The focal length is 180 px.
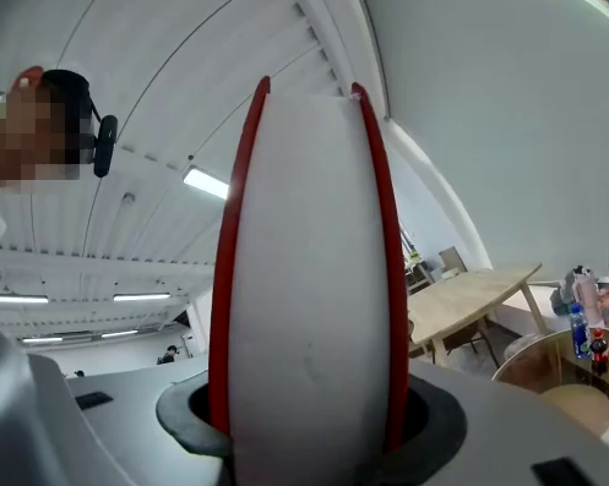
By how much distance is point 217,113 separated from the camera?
141.9cm

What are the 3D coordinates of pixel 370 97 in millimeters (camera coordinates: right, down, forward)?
(661, -1492, 1587)

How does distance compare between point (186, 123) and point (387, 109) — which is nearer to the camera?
point (186, 123)

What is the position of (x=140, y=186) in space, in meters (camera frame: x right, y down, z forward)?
(-1.758, -0.639, 1.597)

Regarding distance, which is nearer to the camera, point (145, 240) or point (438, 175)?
point (438, 175)

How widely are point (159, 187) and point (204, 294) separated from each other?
3.69 meters

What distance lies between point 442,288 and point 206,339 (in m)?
5.25

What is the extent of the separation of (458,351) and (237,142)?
3191 millimetres

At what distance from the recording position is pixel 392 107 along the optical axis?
1.59 m

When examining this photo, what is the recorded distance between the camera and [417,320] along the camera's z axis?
1.01 metres

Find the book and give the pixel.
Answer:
(313, 321)

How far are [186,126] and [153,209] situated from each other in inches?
46.62

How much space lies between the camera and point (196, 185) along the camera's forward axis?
160.3cm

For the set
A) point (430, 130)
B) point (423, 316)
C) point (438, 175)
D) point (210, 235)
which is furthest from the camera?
point (210, 235)

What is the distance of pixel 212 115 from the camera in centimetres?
141.5

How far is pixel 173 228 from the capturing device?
2.42 m

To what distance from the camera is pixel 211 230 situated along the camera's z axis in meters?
2.92

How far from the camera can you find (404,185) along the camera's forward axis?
222.7 cm
